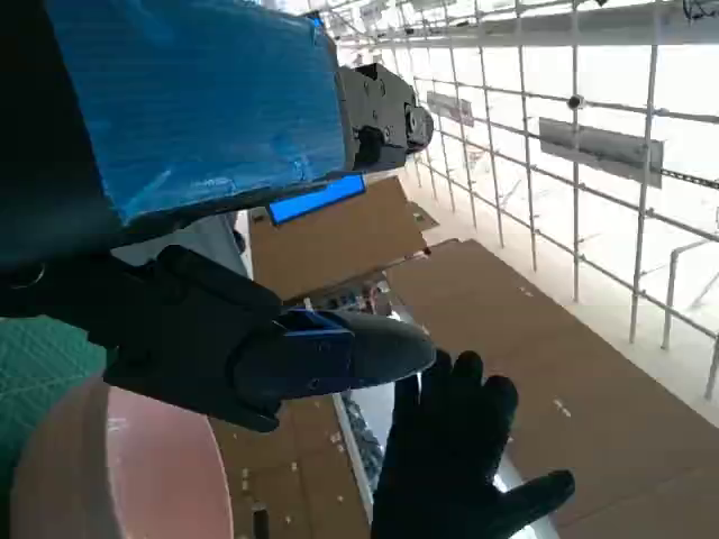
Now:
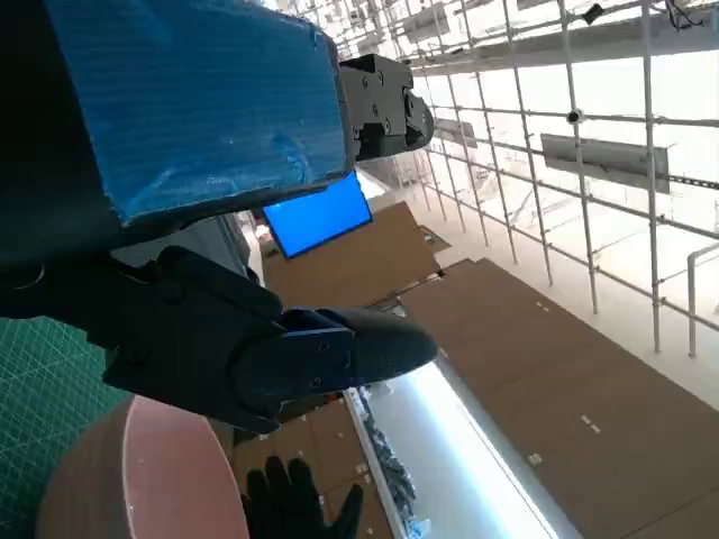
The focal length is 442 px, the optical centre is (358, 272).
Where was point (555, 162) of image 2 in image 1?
[551, 147]
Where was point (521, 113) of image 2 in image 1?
[522, 95]
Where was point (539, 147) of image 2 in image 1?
[536, 131]
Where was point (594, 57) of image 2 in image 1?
[602, 42]
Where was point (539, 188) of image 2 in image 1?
[533, 172]
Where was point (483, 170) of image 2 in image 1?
[478, 150]
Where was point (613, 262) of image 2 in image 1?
[598, 251]
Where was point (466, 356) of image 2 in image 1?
[447, 335]
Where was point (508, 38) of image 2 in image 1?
[516, 15]
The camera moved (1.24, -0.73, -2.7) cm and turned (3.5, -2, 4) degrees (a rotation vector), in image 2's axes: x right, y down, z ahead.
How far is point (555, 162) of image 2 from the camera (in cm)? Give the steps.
Same point in image 1: (551, 147)
Lens distortion: small
Without the rotation = (551, 147) rotated by (-3.5, 2, -4) degrees = (558, 160)
Shift in x = 558 - 555 = 3 px, too small to triangulate
Depth ~ 364.7 cm
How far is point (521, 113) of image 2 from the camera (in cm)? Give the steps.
Same point in image 1: (522, 95)
Lens distortion: small
Without the rotation = (522, 95) rotated by (-3.5, 2, -4) degrees = (524, 112)
Shift in x = 524 - 521 = 3 px, too small to triangulate
Depth ~ 378.6 cm
